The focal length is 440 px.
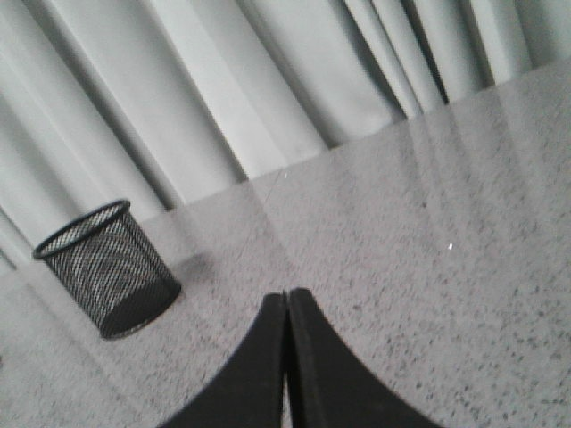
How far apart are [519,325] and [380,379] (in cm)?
7.1

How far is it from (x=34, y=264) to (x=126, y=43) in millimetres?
440

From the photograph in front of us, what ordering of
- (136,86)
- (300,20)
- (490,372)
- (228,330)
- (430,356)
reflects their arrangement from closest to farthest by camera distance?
(490,372), (430,356), (228,330), (300,20), (136,86)

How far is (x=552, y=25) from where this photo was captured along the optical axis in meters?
0.510

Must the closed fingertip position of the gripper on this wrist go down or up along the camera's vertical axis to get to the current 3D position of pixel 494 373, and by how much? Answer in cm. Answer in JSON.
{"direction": "down", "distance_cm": 4.2}

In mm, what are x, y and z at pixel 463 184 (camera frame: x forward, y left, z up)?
(355, -141, 17)

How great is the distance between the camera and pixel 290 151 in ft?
1.996

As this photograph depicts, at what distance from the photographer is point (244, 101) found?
0.584 metres

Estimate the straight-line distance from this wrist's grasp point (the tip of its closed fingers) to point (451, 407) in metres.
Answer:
0.112

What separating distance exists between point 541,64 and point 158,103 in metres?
0.497

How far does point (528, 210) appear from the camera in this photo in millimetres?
285

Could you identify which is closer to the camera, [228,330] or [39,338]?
[228,330]

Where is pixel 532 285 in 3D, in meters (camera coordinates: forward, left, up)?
(0.227, -0.125, -0.042)

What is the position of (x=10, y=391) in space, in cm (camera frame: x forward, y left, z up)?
(38.2, 24.3, -16.3)

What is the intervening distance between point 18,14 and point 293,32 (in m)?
0.378

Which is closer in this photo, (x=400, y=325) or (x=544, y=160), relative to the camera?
(x=400, y=325)

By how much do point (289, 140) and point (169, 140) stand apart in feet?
0.589

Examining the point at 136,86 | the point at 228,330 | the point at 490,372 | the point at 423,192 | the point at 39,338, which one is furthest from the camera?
the point at 136,86

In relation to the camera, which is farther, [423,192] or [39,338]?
[39,338]

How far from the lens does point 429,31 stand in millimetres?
529

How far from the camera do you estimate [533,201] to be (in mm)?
292

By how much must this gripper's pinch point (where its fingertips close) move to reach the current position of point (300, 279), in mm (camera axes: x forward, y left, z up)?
(216, -8, -25)

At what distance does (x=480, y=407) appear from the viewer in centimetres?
18.2

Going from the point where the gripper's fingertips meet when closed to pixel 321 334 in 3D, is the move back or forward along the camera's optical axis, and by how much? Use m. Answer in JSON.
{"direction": "back", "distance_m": 0.030}

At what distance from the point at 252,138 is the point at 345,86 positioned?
0.146 m

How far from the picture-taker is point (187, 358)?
1.005 ft

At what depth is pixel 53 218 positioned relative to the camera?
749mm
